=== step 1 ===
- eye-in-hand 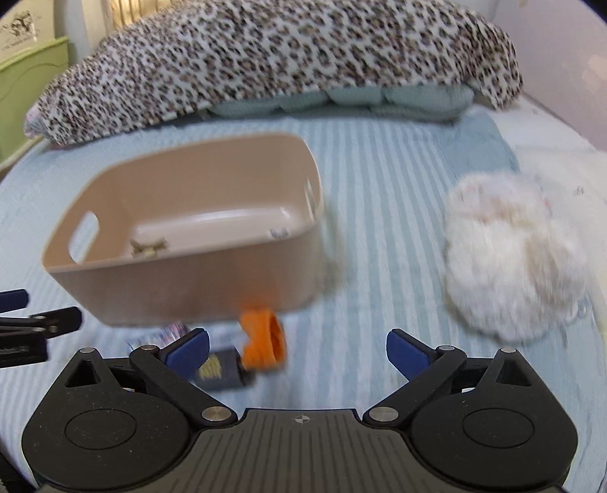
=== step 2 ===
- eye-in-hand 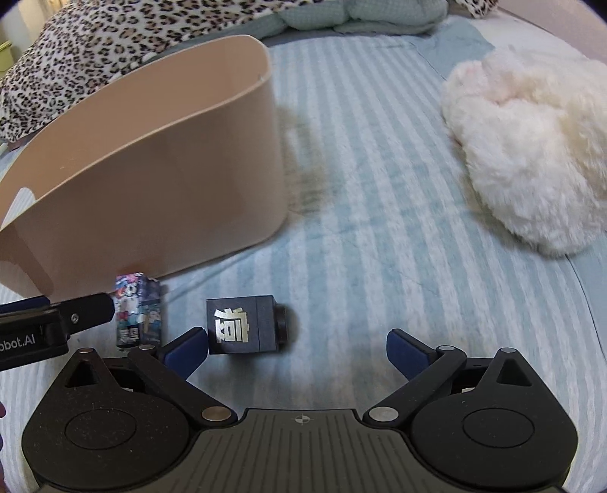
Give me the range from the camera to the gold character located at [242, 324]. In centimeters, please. Approx. 13.3 centimeters
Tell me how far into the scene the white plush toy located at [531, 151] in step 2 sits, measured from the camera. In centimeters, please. Approx. 12.4 centimeters
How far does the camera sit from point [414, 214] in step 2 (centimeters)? Approx. 20.2 centimeters
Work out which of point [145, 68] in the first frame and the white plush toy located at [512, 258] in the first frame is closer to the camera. The white plush toy located at [512, 258] in the first frame
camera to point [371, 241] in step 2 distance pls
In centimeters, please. Approx. 19.5 centimeters
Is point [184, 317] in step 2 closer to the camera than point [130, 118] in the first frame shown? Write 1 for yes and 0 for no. 1
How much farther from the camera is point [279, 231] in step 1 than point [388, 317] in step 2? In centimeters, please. 20.0 centimeters
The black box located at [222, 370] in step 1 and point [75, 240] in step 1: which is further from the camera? Point [75, 240] in step 1
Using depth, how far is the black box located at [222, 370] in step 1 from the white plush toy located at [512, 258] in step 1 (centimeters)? Approx. 28.5 centimeters
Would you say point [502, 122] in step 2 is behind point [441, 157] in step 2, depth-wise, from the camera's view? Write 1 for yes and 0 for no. 0
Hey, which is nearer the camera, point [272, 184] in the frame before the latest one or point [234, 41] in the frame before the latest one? Point [272, 184] in the frame before the latest one
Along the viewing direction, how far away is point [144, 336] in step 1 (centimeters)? Approx. 27.1 centimeters
